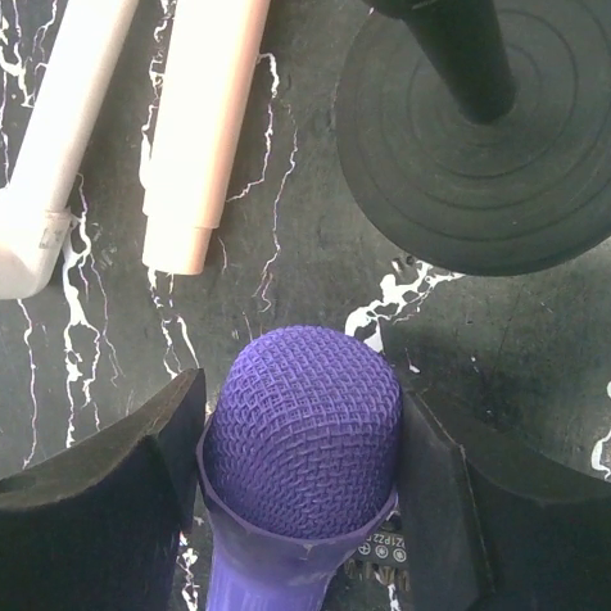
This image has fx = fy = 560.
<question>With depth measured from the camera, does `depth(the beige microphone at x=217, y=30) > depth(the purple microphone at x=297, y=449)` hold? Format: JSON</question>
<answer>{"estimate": "yes"}</answer>
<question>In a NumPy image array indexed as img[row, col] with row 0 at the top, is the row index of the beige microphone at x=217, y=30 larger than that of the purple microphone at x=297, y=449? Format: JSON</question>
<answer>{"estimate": "no"}</answer>
